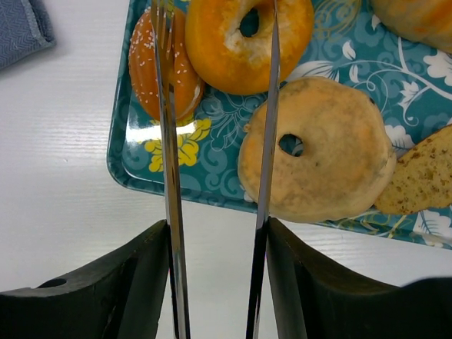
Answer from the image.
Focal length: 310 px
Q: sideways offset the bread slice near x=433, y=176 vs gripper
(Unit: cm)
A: Around 16.4 cm right.
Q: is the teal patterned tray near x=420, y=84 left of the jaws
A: no
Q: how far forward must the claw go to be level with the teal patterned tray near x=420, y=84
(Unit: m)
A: That'd be 0.140 m.
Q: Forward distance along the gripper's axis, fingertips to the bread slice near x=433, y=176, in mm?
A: 74 mm from the fingertips.
